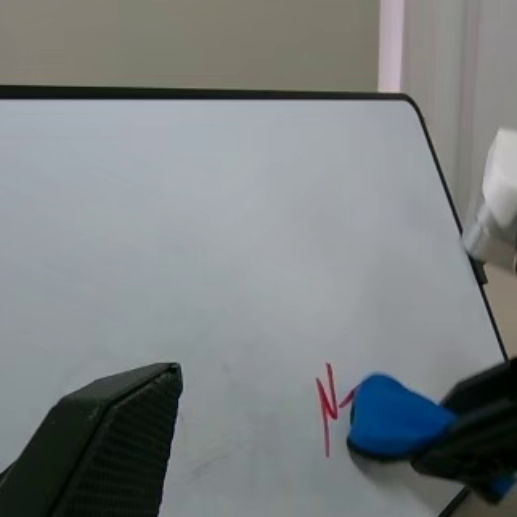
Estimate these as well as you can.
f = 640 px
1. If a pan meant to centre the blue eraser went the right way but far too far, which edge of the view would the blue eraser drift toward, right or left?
left
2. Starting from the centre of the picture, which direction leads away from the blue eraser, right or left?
left
